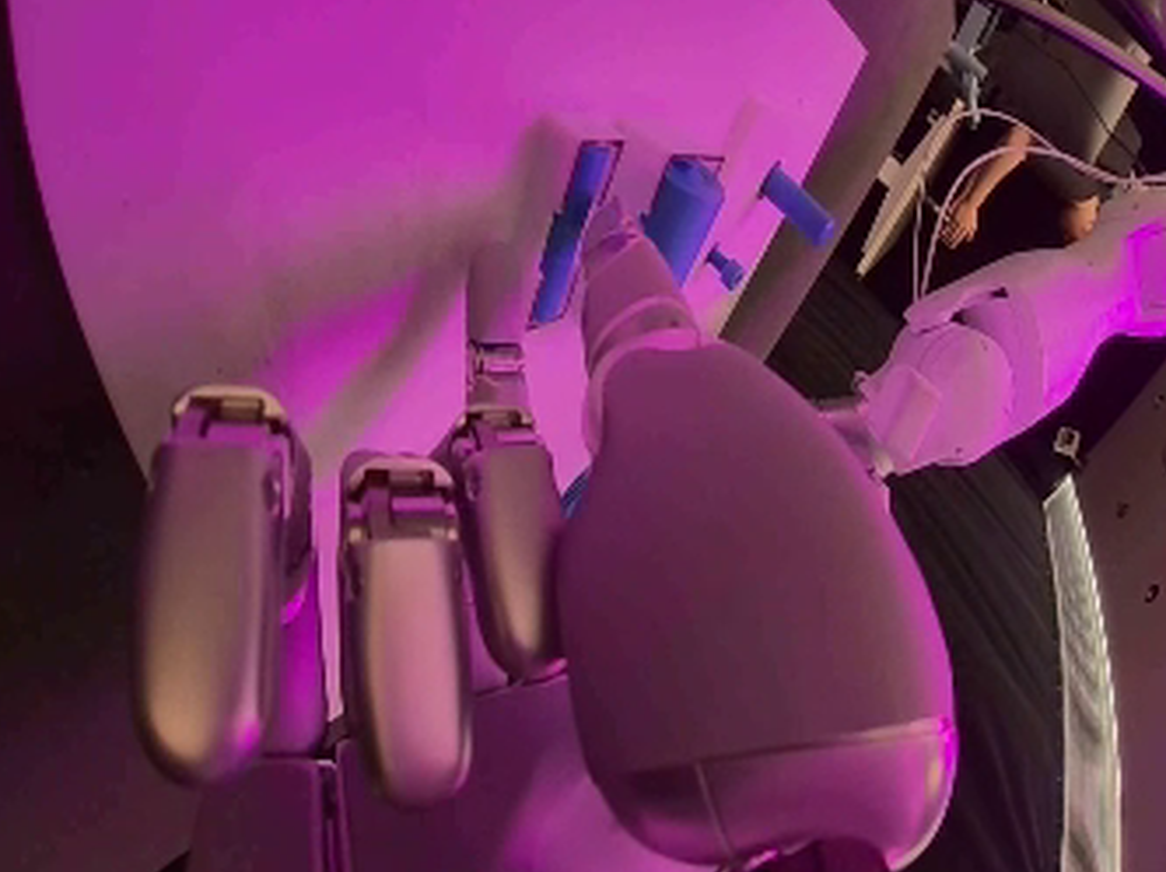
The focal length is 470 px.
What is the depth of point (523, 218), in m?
0.134
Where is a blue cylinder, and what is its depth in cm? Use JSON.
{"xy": [691, 197], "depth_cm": 14.0}
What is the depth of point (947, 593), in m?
1.328
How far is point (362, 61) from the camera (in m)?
0.074
